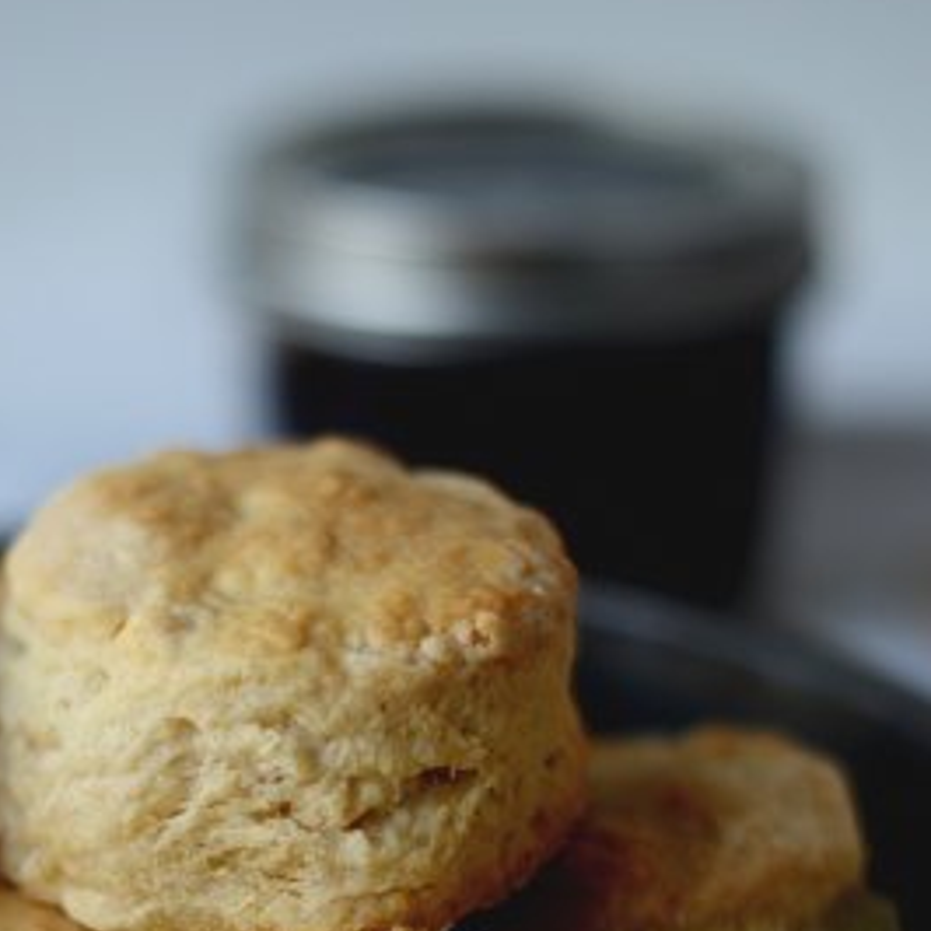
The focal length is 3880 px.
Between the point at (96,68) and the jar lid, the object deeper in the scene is the point at (96,68).
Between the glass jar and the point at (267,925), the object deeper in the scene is the glass jar.
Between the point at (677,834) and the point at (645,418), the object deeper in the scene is the point at (645,418).
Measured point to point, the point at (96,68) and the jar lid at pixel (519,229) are 9.0 inches apart.
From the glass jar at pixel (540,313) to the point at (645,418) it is 0.9 inches.
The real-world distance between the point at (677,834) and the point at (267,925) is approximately 1.9 inches.
